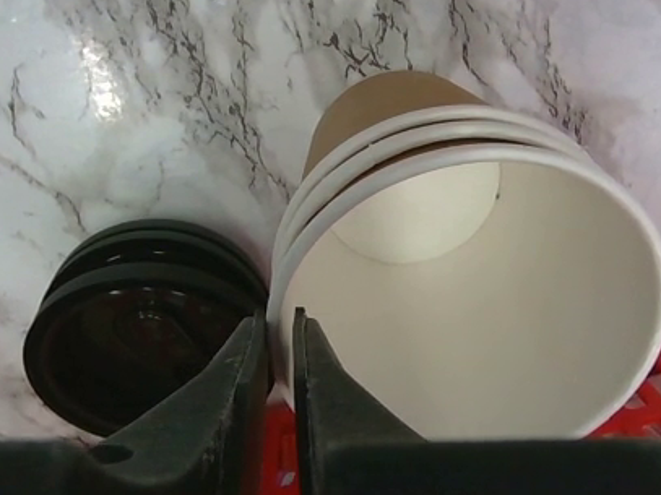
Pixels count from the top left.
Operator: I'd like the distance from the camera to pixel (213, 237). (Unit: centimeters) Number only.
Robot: 24.1
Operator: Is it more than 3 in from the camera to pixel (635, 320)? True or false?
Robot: true
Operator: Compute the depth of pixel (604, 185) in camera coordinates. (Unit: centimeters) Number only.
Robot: 12.6
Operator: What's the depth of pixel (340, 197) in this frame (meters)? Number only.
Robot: 0.128
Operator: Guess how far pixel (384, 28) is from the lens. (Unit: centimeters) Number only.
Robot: 22.4
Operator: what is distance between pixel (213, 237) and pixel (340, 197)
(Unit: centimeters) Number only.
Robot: 12.2
